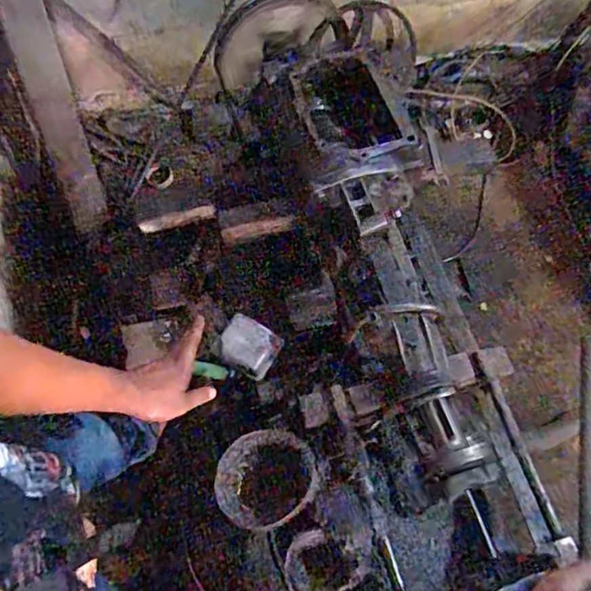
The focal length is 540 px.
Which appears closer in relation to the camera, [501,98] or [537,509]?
[537,509]

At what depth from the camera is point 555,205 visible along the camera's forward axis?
1642mm

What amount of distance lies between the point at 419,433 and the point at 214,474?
0.861 feet

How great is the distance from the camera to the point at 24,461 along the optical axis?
47.8 cm

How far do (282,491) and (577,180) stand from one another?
1401mm

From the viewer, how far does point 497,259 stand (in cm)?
166.0

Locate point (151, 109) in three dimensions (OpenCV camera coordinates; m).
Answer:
(-0.451, -0.582, 1.694)

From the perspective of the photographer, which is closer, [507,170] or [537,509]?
[537,509]

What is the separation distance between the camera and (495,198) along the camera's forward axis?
1708mm

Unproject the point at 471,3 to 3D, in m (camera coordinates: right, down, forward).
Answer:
(0.534, -0.888, 1.643)

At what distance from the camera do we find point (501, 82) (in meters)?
1.784

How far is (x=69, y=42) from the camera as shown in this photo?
152.5 centimetres

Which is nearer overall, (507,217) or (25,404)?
(25,404)

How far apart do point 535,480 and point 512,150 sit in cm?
130.1

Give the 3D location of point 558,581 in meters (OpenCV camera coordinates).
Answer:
(0.213, 0.232, 0.438)

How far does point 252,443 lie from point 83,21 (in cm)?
133.3

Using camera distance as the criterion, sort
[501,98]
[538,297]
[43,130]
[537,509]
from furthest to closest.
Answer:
[501,98]
[538,297]
[43,130]
[537,509]

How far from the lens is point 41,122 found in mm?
1375

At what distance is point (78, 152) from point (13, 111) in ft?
0.569

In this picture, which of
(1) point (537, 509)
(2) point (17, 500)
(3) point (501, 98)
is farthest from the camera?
(3) point (501, 98)

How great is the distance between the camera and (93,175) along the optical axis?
1.455 m

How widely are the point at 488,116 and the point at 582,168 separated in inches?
12.97

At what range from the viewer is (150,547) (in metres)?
0.651
